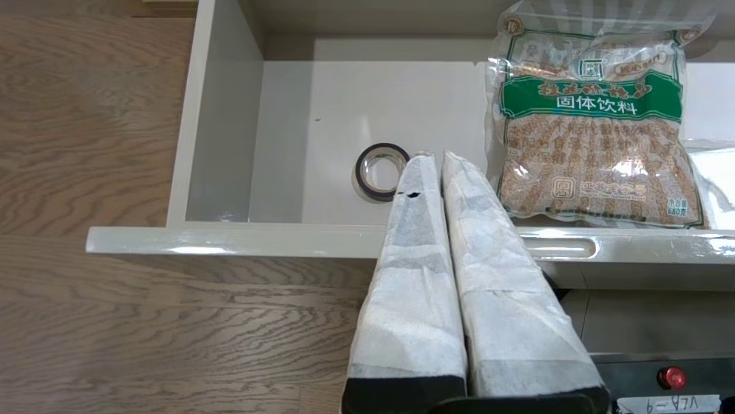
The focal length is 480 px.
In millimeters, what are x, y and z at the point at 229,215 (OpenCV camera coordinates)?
(-141, 9, 508)

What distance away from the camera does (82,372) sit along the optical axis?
3.149 ft

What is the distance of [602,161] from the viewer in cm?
47.3

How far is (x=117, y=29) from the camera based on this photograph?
1141mm

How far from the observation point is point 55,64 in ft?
3.712

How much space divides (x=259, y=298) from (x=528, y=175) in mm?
632

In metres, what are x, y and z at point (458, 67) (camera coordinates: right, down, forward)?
(0.115, -0.175, 0.592)

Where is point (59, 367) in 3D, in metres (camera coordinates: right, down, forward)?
(-0.590, 0.308, 0.968)

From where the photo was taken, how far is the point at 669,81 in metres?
0.509

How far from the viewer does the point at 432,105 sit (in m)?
0.583

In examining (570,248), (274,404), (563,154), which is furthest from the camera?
(274,404)

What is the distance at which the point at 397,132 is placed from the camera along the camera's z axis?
1.899 ft

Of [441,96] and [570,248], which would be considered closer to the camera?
[570,248]

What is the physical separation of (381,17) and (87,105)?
2.711ft

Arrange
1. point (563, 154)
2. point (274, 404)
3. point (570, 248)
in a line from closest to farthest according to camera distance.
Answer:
point (570, 248) → point (563, 154) → point (274, 404)

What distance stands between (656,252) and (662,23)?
324 millimetres

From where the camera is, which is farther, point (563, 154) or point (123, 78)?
point (123, 78)

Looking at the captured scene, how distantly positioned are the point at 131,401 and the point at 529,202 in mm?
839

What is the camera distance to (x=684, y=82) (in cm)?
52.0

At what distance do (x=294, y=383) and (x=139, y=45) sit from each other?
826 mm

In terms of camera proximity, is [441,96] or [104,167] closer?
[441,96]

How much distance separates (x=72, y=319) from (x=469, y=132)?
87.0cm

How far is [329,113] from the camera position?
0.593 metres
